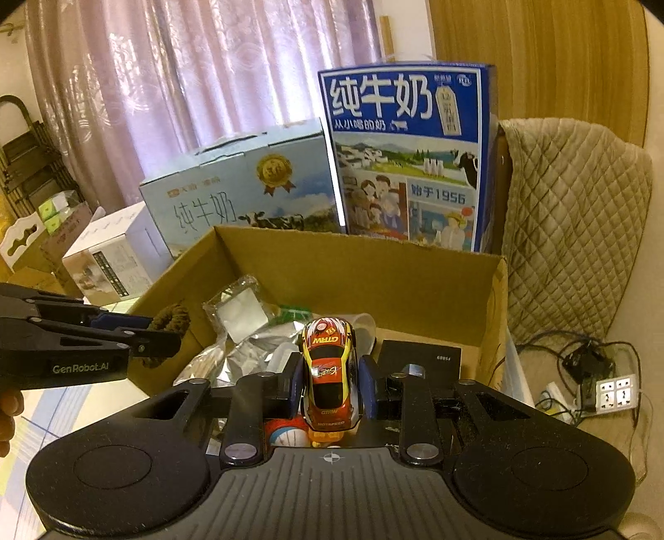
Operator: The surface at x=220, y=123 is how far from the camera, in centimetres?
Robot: 118.3 cm
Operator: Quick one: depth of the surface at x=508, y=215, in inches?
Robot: 17.6 in
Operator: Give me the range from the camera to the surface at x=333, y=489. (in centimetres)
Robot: 4.7 cm
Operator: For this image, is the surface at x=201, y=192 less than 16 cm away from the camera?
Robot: no
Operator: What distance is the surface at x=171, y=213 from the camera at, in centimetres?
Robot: 40.5 cm
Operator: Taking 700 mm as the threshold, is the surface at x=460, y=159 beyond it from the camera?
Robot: no
